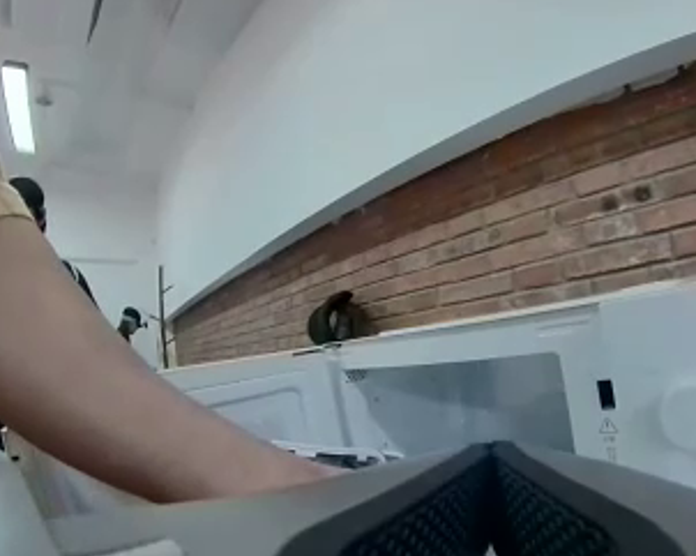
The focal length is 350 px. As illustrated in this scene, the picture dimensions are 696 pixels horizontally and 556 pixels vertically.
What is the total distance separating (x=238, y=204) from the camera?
1.872 meters

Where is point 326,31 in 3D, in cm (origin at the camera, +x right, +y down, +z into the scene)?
(-15.4, -95.3, 127.6)

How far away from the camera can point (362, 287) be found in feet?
4.056

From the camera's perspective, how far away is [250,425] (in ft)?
1.265

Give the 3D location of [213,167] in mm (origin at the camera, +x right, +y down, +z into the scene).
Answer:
(-879, -678, 2298)

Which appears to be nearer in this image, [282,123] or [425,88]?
[425,88]

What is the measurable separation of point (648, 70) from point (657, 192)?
0.253 meters

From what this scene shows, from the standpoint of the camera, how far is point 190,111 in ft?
10.329

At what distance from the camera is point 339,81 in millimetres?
1157

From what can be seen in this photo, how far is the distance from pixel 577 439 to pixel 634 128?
2.184 ft

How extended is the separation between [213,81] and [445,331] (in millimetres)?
2972

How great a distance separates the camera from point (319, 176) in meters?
1.233

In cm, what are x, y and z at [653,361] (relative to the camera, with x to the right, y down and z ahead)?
(17.0, 5.1, 14.4)

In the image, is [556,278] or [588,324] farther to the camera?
[556,278]

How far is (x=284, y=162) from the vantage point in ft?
4.771

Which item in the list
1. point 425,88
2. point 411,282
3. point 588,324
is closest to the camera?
point 588,324

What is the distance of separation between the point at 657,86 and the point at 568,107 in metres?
0.202

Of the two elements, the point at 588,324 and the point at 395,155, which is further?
the point at 395,155

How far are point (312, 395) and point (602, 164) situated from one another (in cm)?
69.0

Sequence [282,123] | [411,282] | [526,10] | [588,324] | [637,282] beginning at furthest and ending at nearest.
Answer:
[282,123] → [411,282] → [526,10] → [637,282] → [588,324]

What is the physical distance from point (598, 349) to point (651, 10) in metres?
0.682

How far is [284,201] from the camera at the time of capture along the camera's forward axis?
143.9 centimetres

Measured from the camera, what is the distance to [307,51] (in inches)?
54.29
